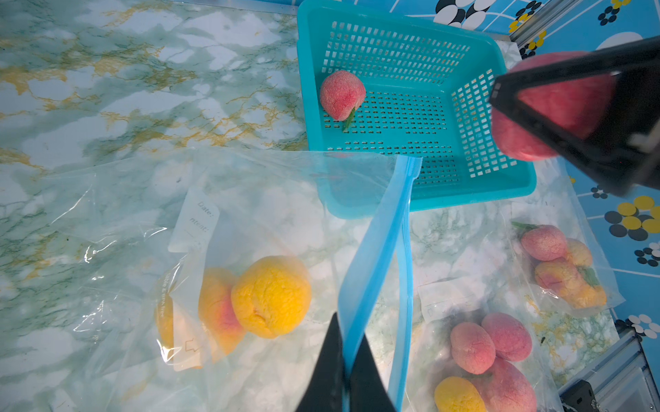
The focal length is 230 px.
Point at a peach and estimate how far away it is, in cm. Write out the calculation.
Pixel: (473, 348)
Endpoints: (453, 359), (489, 336)
Apparent span = sqrt((489 - 453)^2 + (359 - 336)^2) = 43 px
True span ≈ 6.0 cm
Distance = focal length * true span / apparent span = 230 * 6.0 / 43 = 32.1 cm
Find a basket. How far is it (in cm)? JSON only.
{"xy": [427, 67], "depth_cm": 42.0}
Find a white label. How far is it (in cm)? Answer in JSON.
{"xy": [452, 296], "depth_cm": 39.2}
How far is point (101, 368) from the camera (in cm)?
23.8
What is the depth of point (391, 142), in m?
0.414
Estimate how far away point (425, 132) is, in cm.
44.5
